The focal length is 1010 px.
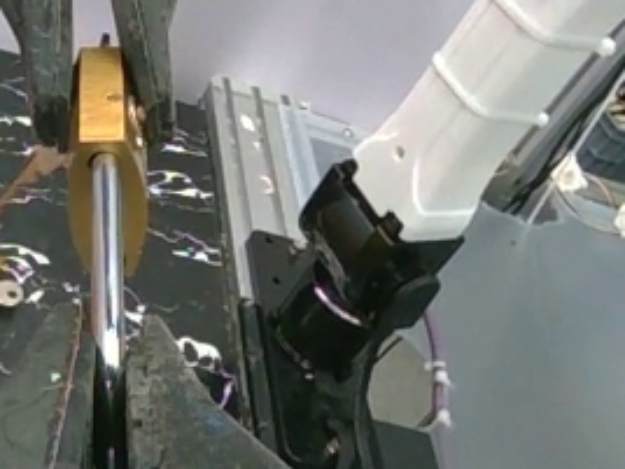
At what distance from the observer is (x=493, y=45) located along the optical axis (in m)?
0.533

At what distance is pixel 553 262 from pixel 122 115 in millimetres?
821

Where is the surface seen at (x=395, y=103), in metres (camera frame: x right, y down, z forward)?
(0.070, -0.119, 0.943)

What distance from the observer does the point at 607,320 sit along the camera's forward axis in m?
0.914

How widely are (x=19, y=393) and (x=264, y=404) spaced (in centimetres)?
54.3

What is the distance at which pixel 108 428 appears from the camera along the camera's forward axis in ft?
0.396

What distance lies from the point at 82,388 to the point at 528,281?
0.816m

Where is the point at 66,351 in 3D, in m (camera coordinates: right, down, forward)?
(-0.030, 0.014, 0.120)

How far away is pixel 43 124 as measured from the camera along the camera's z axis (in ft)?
0.532

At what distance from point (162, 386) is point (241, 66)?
2.603ft

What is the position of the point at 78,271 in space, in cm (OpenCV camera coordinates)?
(-15.4, 2.4, 64.7)

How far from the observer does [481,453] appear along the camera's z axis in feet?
2.351

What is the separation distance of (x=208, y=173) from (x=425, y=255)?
0.242m

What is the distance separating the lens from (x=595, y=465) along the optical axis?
76.7 centimetres

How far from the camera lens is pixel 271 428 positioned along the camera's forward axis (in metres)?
0.630

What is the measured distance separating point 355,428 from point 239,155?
0.266 m

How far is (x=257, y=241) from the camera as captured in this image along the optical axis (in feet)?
2.444

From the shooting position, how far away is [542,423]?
2.533 feet
